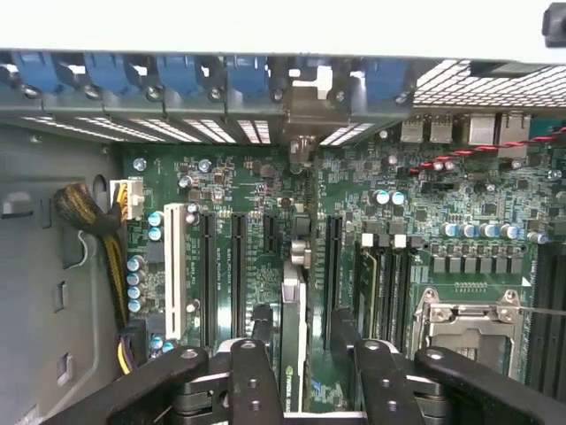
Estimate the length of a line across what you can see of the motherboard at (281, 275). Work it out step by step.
True span ≈ 27.0 cm
Opposite edges: (129, 281), (535, 267)
Span in the image = √((535 − 129)² + (281 − 267)²) = 406 px
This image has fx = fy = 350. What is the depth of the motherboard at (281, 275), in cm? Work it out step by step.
Distance = focal length × true span ÷ span in the image = 350 × 27.0 ÷ 406 = 23.3 cm
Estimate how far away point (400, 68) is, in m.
0.101
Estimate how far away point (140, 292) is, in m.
0.224
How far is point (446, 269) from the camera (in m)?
0.229
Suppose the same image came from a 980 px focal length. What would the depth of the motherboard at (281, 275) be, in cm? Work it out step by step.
Distance = focal length × true span ÷ span in the image = 980 × 27.0 ÷ 406 = 65.2 cm
